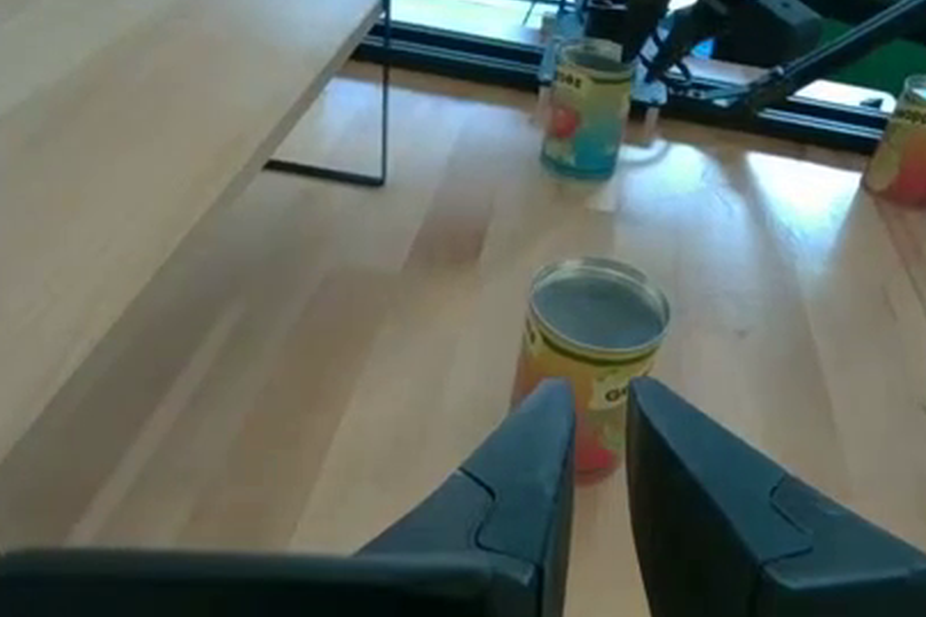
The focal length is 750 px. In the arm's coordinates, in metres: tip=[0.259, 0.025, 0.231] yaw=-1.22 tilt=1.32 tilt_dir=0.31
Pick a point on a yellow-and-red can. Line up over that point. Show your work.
Yellow-and-red can: pixel (594, 331)
Where the gripper would land: below the picture
Error right in the picture ~ 0.041 m
Error up in the picture ~ 0.184 m
Picture right, in the arm's axes = (cos(yaw), sin(yaw)) = (cos(-1.22), sin(-1.22)) = (0.344, -0.939)
Picture up, in the arm's axes = (-sin(yaw), cos(yaw)) = (0.939, 0.344)
Move = error right * picture right + error up * picture up = 0.041 * (0.344, -0.939) + 0.184 * (0.939, 0.344) = (0.187, 0.025) m
Target = tip + move = (0.259, 0.025) + (0.187, 0.025) = (0.446, 0.050) m
Length of the move = sqrt(0.187**2 + 0.025**2) = 0.189 m
Lined up before moving (within 0.02 m)? 0.189 >= 0.02, so no
